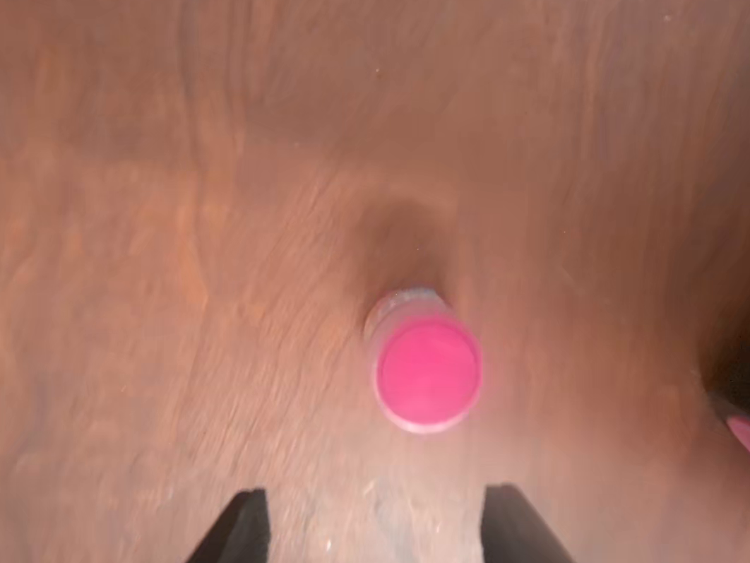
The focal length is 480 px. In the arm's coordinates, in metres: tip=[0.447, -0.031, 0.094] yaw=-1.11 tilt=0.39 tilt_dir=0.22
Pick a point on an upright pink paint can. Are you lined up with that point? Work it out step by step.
Upright pink paint can: pixel (426, 374)
Spot straight below the gripper: (361, 359)
Gap right in the picture ≈ 0.017 m
Gap up in the picture ≈ 0.007 m, ignoring height (the point only appears below the landing spot because of the viewpoint)
Picture right, in the arm's axes = (cos(yaw), sin(yaw)) = (cos(-1.11), sin(-1.11)) = (0.445, -0.896)
Picture up, in the arm's axes = (-sin(yaw), cos(yaw)) = (0.896, 0.445)
Move = gap right · picture right + gap up · picture up = 0.017 · (0.445, -0.896) + 0.007 · (0.896, 0.445) = (0.014, -0.012) m
New position = tip + move = (0.447, -0.031) + (0.014, -0.012) = (0.461, -0.043) m
Length of the move = √(0.014² + (-0.012)²) = 0.018 m
Lined up (within 0.02 m)? 0.018 < 0.02, so yes
